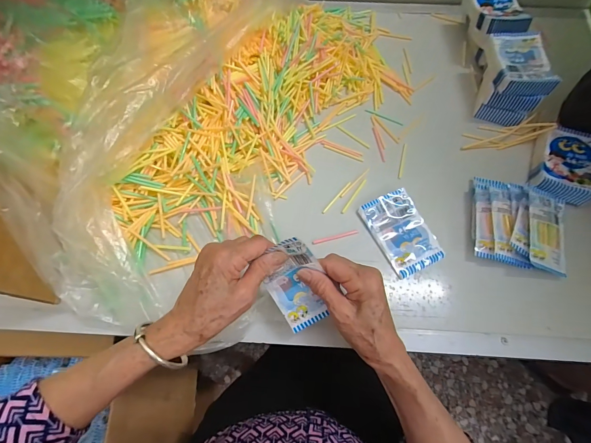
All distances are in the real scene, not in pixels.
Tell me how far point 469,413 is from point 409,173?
83.2cm

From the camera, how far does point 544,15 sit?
59.0 centimetres

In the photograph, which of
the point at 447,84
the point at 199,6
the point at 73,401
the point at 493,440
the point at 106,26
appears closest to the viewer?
the point at 73,401

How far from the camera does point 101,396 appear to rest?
240mm

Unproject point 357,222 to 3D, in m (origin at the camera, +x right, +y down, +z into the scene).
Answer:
(0.084, 0.001, 0.407)

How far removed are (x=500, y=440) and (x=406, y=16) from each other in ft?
3.63

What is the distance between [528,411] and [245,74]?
45.69 inches

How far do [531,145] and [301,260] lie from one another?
1.356 feet

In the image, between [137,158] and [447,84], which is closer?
[137,158]

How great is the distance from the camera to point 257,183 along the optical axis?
0.41 m

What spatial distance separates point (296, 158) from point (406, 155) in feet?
0.54

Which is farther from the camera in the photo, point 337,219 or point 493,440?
point 493,440

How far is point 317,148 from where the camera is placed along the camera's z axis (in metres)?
0.46

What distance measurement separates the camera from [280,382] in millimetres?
651

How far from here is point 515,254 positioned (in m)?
0.36

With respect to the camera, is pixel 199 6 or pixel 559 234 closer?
pixel 559 234

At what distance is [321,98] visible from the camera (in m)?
0.48

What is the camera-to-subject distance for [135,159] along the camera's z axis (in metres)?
0.40

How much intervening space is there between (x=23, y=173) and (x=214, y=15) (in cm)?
32.9

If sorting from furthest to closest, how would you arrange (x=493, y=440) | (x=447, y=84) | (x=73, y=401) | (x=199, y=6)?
(x=493, y=440) > (x=447, y=84) > (x=199, y=6) > (x=73, y=401)

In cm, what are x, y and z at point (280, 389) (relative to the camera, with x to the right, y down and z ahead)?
(-3.3, 35.8, 64.4)

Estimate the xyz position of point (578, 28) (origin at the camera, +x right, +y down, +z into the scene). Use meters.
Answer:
(0.519, -0.353, 0.552)

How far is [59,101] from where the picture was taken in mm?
336
